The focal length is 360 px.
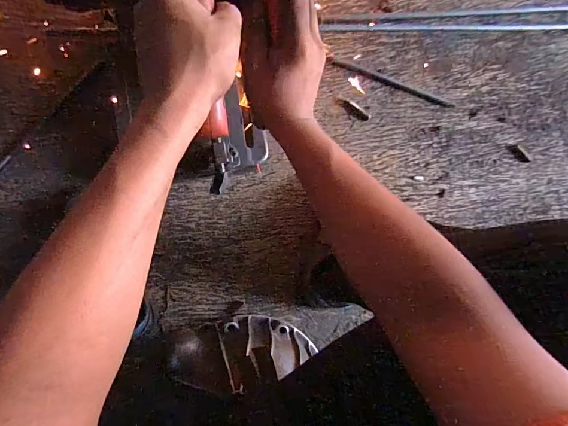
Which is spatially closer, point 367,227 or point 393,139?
point 367,227

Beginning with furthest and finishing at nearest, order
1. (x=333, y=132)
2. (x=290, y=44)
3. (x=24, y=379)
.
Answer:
(x=333, y=132)
(x=290, y=44)
(x=24, y=379)

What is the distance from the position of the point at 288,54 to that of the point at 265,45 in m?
0.03

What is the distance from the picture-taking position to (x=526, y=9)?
0.82 meters

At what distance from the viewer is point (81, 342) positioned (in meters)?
0.19

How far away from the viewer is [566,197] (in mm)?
829

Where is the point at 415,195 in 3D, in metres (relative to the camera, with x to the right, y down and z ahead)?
(0.266, -0.035, 0.760)

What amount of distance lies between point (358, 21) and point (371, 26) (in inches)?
1.12

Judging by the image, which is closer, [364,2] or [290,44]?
[290,44]

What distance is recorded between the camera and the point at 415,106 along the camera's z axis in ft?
2.49

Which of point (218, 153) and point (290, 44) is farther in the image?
point (218, 153)

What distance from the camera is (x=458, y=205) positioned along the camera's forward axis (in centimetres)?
78.2

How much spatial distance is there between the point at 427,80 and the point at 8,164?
0.82m

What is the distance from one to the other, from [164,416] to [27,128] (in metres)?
0.56

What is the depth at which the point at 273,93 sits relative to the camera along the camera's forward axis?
342 millimetres

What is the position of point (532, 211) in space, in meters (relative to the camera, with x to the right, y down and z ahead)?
(0.520, -0.003, 0.807)

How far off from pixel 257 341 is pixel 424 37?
68.6 centimetres

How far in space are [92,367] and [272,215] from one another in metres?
0.52

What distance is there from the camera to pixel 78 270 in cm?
19.3

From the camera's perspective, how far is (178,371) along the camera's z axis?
2.003ft

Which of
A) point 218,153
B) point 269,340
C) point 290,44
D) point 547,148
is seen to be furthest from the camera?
point 547,148

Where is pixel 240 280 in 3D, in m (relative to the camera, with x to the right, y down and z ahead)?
(-0.087, 0.131, 0.684)

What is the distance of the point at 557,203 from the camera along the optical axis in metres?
0.82
